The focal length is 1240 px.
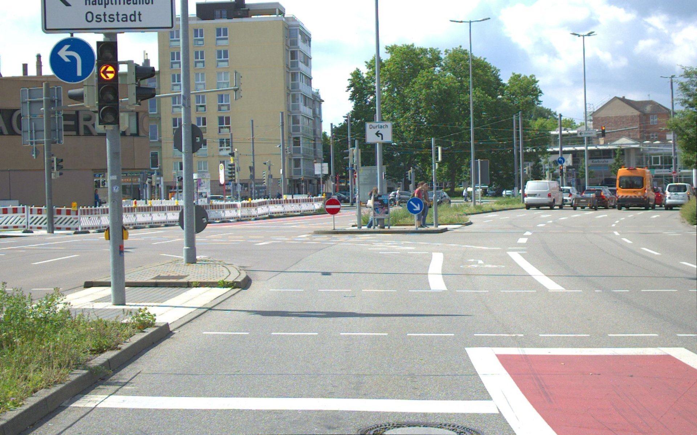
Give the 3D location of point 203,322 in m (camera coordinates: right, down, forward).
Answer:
(-1.66, 1.26, 14.45)

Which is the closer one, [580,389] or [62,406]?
[62,406]

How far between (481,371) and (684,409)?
2205 millimetres

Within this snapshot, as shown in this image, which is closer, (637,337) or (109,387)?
(109,387)

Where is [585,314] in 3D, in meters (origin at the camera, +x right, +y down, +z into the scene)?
(2.97, 1.25, 15.46)

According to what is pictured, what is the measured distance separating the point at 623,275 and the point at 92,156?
48.4 metres

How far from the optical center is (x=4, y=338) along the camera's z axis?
965 centimetres

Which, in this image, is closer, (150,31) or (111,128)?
(150,31)

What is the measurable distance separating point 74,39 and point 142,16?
0.96 meters

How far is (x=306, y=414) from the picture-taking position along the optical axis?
8.46 metres

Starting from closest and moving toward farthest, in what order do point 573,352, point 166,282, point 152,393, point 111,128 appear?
point 152,393
point 573,352
point 166,282
point 111,128

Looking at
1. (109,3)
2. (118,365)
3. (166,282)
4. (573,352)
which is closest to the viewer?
(118,365)

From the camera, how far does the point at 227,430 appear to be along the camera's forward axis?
7.87 meters

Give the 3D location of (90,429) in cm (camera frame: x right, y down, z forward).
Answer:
(-161, 135, 784)

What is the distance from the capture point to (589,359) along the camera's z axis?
443 inches

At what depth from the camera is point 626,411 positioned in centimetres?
859

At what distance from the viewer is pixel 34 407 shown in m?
7.93

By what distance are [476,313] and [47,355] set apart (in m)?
7.28

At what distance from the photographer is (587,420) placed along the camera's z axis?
8.34 meters

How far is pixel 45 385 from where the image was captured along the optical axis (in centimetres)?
876

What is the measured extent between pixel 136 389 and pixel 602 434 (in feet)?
12.1

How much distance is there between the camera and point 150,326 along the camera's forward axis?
1277cm

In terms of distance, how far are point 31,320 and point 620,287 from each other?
12238 mm
